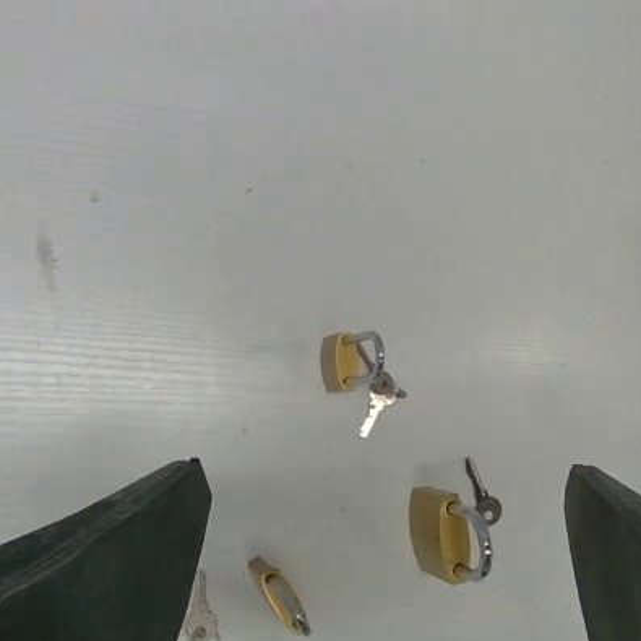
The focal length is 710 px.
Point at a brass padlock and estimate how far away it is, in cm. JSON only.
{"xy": [442, 518], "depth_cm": 36.6}
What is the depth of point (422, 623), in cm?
40.1
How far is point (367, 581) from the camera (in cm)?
38.8
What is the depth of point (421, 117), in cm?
40.7
